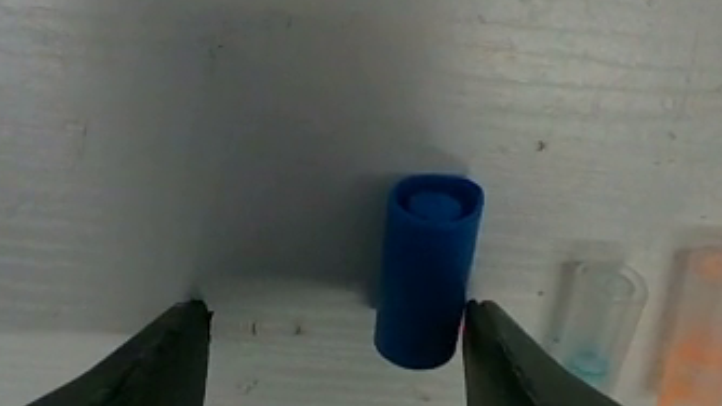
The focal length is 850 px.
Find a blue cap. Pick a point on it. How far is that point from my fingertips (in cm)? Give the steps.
Where the fingertips would meet: pixel (347, 316), depth ~ 14.8 cm
Blue cap: pixel (435, 208), depth ~ 13.5 cm
Ahead = object depth - fingertip depth = 13.5 - 14.8 = -1.3 cm
Right of the fingertips ~ 1.5 cm
Down from the fingertips ~ -1.9 cm
Total distance = sqrt(ahead**2 + right**2 + down**2) = sqrt((-1.3)**2 + 1.5**2 + (-1.9)**2) = 2.7 cm
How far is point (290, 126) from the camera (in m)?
0.13
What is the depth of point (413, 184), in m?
0.14
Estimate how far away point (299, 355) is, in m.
0.16
